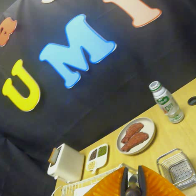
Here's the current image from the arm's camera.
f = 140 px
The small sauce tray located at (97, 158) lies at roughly 64.0 centimetres from the camera.
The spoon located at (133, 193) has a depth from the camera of 7.2 centimetres.
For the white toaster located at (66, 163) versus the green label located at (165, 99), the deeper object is the white toaster.
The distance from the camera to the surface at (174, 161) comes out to 29.6 centimetres.
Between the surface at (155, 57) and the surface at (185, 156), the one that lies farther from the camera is the surface at (155, 57).
